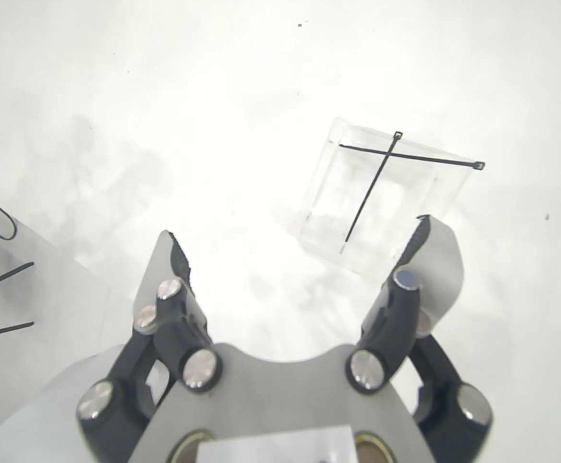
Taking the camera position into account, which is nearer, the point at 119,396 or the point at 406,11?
the point at 119,396

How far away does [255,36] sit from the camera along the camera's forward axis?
0.610 feet

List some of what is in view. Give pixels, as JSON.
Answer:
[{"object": "clear box", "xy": [326, 209]}]

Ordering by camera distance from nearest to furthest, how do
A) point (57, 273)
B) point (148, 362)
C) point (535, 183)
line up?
point (148, 362), point (535, 183), point (57, 273)

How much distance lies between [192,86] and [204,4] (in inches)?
2.82

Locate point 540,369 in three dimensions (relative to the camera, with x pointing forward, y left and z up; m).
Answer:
(0.166, -0.209, -0.110)

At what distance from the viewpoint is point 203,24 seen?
19.9cm

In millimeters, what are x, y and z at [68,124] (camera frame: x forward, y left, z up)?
(286, 275, 140)

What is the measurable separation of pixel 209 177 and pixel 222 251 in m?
0.081

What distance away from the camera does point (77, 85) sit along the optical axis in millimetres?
267

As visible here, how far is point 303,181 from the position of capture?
20.0 centimetres

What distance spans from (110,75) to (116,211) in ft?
0.521

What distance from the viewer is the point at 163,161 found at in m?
0.248

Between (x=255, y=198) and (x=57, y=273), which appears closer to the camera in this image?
(x=255, y=198)

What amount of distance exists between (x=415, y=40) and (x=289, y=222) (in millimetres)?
173

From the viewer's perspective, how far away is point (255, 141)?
207 millimetres

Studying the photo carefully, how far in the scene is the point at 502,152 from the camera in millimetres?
147

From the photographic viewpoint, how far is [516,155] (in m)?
0.145
